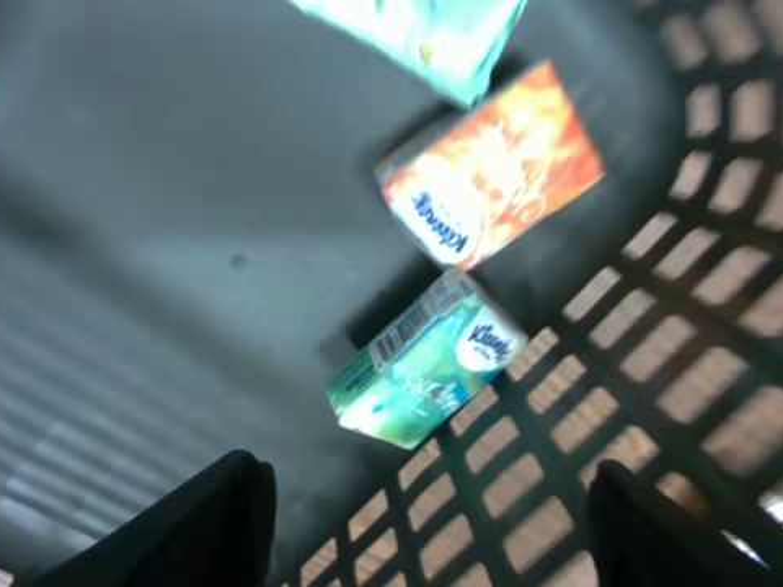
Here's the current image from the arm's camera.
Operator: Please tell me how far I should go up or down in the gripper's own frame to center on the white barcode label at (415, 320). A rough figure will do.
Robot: down 4 centimetres
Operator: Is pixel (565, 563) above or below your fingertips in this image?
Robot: below
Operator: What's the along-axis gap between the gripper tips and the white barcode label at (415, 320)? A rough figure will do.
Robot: 13 centimetres
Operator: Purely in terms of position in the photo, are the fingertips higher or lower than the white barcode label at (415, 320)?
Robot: lower
